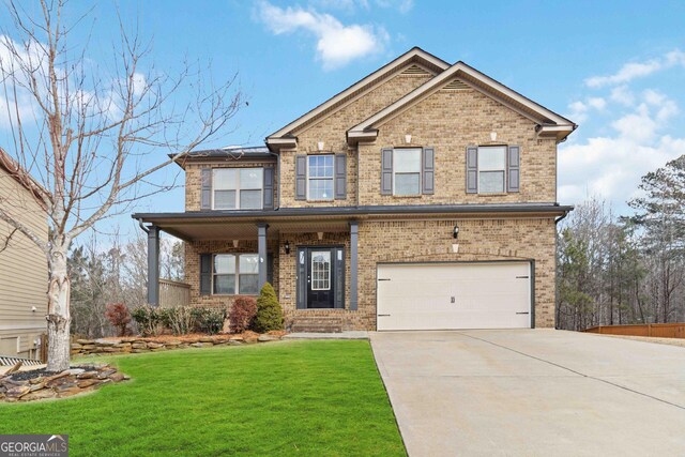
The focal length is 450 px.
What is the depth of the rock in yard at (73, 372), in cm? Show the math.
Endpoints: (62, 372), (84, 371)
Physical size ≈ 31.7 cm
Apparent size = √((84 - 62)² + (372 - 371)²) = 22 px
Depth = focal length · physical size / apparent size = 450 · 31.7 / 22 = 648.4 cm
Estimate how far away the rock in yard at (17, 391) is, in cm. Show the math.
Endpoints: (5, 394), (30, 388)
Physical size ≈ 32.7 cm
Apparent size = √((30 - 5)² + (394 - 388)²) = 26 px
Depth = focal length · physical size / apparent size = 450 · 32.7 / 26 = 566.0 cm
